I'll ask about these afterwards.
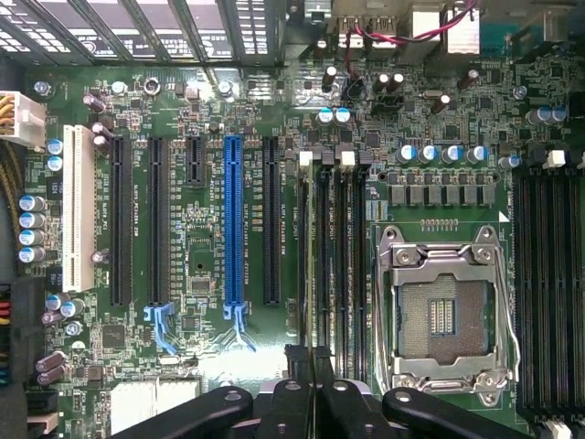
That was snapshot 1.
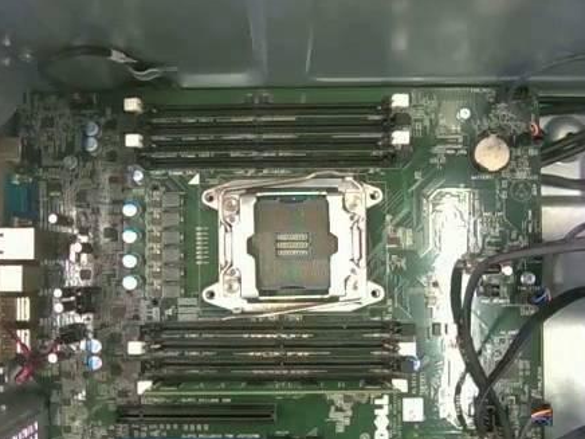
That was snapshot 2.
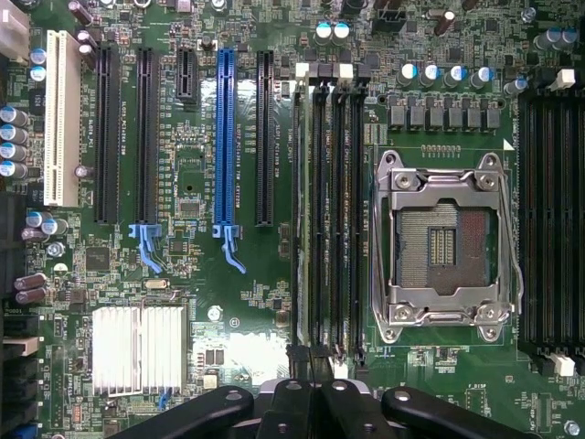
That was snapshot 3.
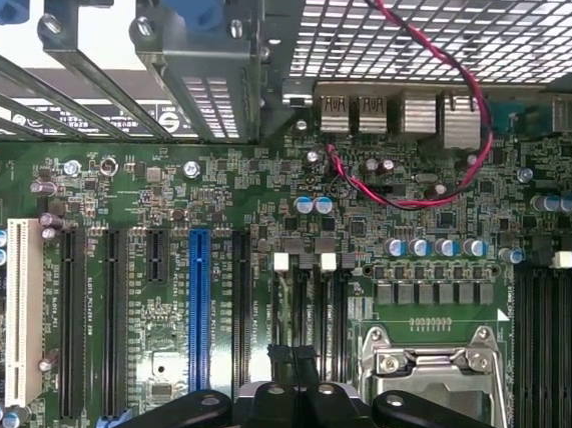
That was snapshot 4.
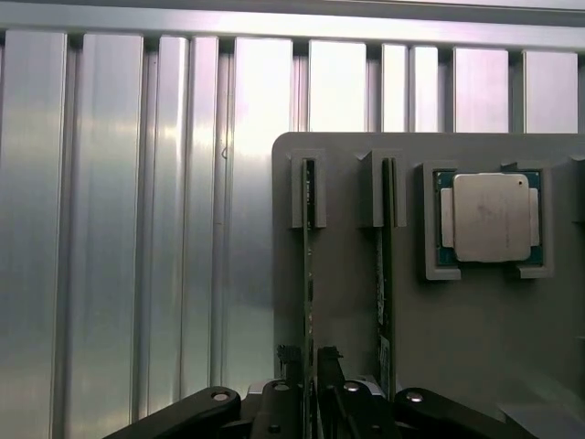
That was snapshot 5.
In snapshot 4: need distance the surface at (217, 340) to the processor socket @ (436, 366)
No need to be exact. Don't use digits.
One hundred nine millimetres.

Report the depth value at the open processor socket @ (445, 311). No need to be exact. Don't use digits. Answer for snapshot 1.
Two hundred one millimetres.

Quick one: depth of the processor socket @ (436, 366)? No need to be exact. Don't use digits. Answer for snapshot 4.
One hundred ninety-six millimetres.

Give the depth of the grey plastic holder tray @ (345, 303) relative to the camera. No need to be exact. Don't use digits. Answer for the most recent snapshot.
One hundred eighty-one millimetres.

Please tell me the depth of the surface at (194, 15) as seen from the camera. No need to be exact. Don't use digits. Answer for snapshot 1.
One hundred fifty-seven millimetres.

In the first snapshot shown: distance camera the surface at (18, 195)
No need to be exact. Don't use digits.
One hundred ninety-two millimetres.

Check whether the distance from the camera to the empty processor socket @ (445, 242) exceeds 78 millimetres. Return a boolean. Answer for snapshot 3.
True

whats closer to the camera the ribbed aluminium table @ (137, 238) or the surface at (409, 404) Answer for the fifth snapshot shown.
The surface at (409, 404).

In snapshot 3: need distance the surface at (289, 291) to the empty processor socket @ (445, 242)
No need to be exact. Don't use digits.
Eighty-eight millimetres.

